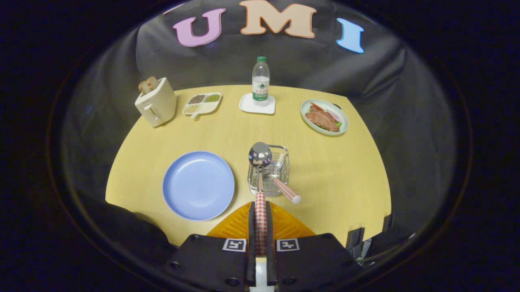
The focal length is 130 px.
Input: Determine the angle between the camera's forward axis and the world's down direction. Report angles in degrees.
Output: 33
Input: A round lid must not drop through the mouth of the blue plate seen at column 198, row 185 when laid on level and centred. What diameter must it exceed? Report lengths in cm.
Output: 19.7
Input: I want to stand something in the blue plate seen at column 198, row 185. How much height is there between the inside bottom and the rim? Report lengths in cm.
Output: 2.2
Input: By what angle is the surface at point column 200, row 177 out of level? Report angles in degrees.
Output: 4
